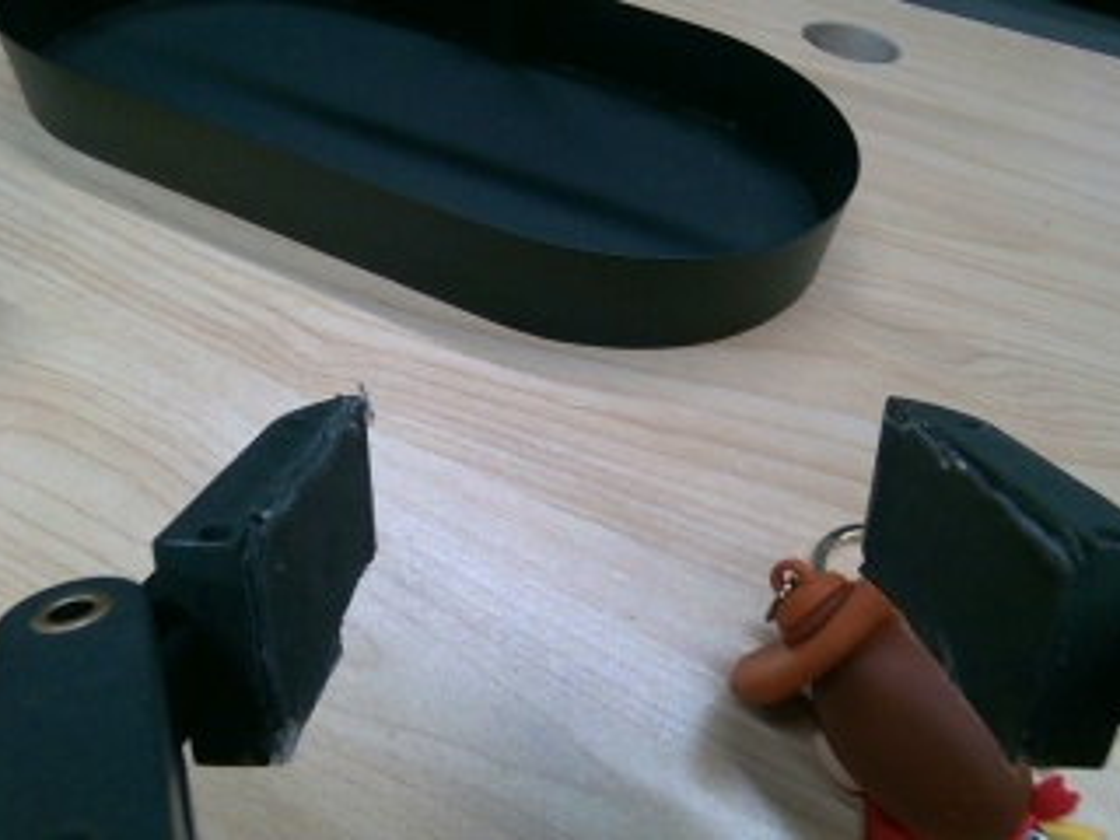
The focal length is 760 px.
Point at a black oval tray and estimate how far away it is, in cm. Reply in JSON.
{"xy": [558, 159], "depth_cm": 26.2}
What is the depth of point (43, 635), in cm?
6.1
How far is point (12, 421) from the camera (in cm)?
16.7
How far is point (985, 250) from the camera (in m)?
0.259
